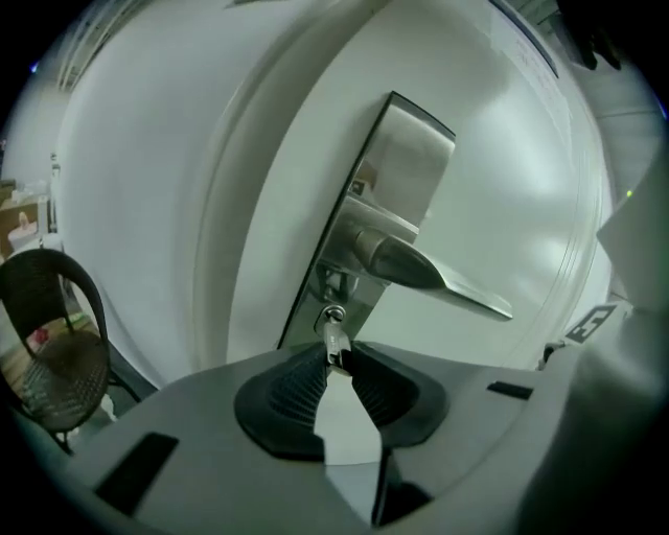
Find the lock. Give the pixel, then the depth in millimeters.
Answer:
[332, 313], 134 millimeters

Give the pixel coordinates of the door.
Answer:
[523,188]

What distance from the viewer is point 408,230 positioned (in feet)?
0.373

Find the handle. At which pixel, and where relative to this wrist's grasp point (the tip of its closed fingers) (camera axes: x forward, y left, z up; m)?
[430,273], offset (-0.043, -0.036, 0.049)

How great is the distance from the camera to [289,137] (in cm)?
9.9

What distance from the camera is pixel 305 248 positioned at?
12.3cm

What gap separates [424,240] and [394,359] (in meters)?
0.108

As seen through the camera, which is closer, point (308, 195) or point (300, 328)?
point (308, 195)

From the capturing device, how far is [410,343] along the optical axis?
0.171 meters

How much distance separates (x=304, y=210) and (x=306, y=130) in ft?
0.209

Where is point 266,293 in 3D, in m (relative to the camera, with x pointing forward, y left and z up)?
(0.133, 0.062, -0.026)

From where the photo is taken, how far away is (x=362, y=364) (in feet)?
0.290

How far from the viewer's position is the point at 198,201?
0.160m

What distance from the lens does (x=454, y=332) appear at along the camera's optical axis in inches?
6.83

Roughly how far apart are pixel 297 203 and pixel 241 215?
0.086m

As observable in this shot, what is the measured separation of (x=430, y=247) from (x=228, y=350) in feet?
0.818

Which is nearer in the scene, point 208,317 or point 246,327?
point 246,327

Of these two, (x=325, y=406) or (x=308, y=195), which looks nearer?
(x=308, y=195)

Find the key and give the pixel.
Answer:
[335,336]

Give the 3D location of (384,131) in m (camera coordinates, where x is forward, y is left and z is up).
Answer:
(0.092, -0.035, 0.097)

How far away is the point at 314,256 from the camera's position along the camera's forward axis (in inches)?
4.84

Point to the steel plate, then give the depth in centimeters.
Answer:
(404, 157), 9.8 centimeters
